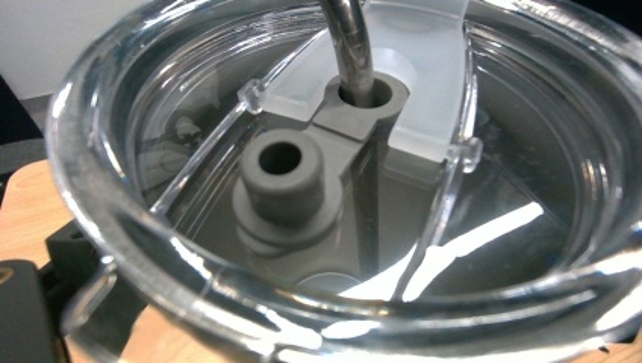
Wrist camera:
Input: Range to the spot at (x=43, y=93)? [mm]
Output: 1442 millimeters
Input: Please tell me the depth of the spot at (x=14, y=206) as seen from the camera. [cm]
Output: 34.5 centimeters
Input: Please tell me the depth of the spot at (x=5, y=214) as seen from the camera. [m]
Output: 0.338 meters
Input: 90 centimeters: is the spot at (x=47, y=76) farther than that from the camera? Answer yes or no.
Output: yes
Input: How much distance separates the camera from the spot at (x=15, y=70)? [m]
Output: 1.330 meters
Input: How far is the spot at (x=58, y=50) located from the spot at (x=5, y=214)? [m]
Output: 1.381 meters
